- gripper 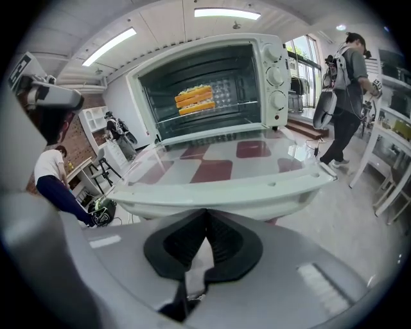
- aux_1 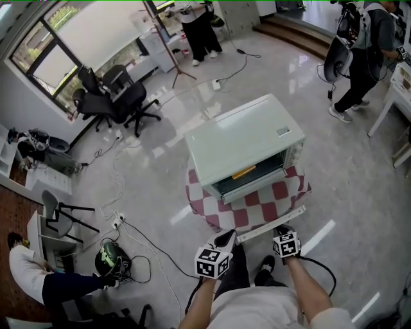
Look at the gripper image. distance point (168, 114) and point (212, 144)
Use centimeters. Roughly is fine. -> From point (168, 114) to point (212, 144) it is 17 centimeters.
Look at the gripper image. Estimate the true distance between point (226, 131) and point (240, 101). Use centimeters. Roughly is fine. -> Measured in 3D, the distance from point (226, 131) to point (240, 101) is 9 centimeters.
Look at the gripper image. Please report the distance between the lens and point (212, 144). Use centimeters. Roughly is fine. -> Point (212, 144) lies at roughly 26 centimeters from the camera.
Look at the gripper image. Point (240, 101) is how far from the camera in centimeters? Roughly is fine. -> Point (240, 101) has a depth from the camera of 24 centimeters.
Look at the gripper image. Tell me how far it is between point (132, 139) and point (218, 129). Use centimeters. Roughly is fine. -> A string stretched from point (132, 139) to point (218, 129) would measure 366 centimeters.
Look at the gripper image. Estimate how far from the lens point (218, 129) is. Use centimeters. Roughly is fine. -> Point (218, 129) is at a depth of 27 centimeters.
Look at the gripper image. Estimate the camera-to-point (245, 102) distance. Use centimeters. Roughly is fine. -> Looking through the camera, point (245, 102) is about 23 centimeters away.
